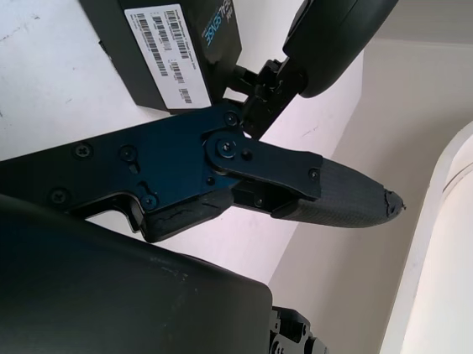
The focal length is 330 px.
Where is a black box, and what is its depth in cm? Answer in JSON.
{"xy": [159, 42], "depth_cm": 21.1}
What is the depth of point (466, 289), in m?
0.849
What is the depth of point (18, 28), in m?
0.192
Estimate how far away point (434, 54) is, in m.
1.301
